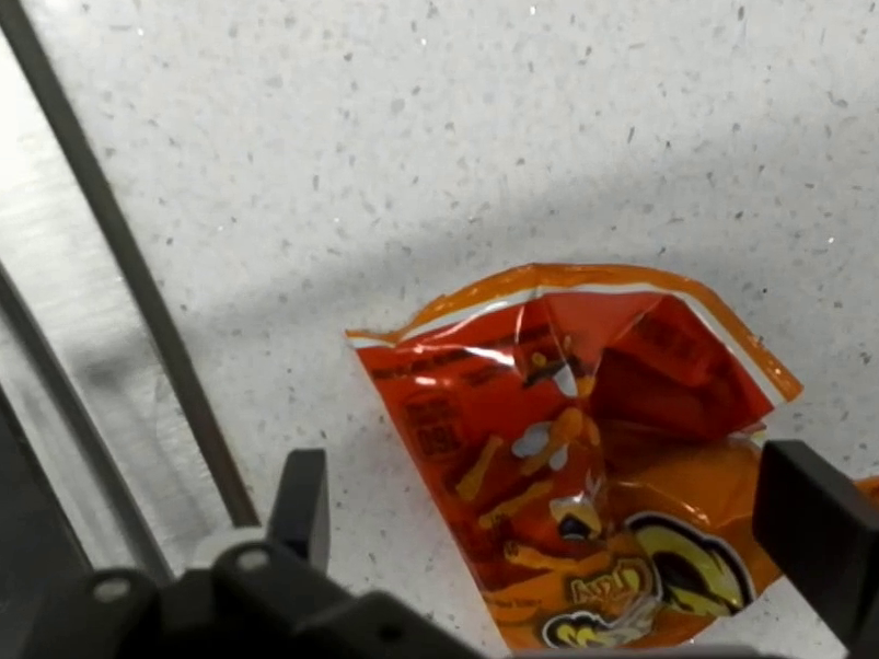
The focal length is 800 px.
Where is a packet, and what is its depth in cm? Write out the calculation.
Position in the image: (581, 384)
Edge pixels: (525, 266), (709, 622)
Size in the image = sqrt((709 - 525)^2 + (622 - 266)^2) = 401 px
Real size ≈ 9.6 cm
Distance from the camera = focal length * real size / size in the image = 800 * 9.6 / 401 = 19.2 cm
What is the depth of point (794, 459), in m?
0.146
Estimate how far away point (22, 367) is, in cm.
21.2
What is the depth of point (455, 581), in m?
0.245
